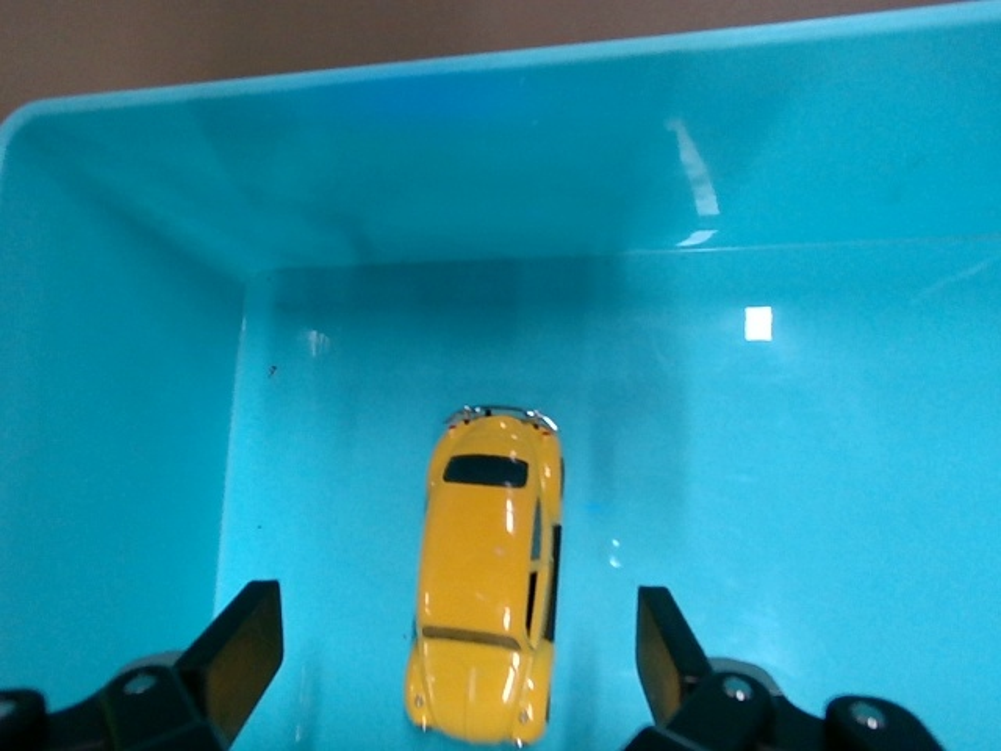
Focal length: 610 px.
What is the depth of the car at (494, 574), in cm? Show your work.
Physical size ~ 4.4 cm
Endpoints: (419, 567), (558, 581)
Size in pixels = sqrt((558 - 419)**2 + (581 - 567)**2) = 140 px
Distance from the camera = focal length * physical size / size in pixels = 610 * 4.4 / 140 = 19.2 cm
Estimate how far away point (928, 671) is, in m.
0.189
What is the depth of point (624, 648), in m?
0.206
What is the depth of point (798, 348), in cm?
21.3
